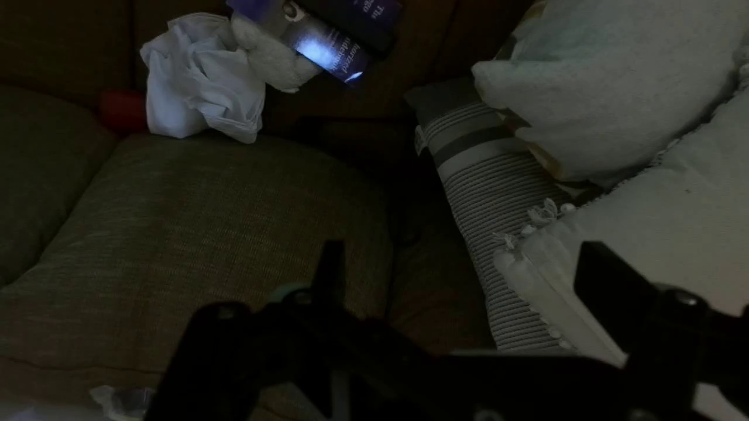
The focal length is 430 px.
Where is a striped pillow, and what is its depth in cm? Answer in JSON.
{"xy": [498, 183], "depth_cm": 63.6}
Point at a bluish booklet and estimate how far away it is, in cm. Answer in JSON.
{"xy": [326, 45], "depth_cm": 69.6}
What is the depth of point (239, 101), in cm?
71.4
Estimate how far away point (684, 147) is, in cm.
44.4
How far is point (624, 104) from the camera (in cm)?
45.8
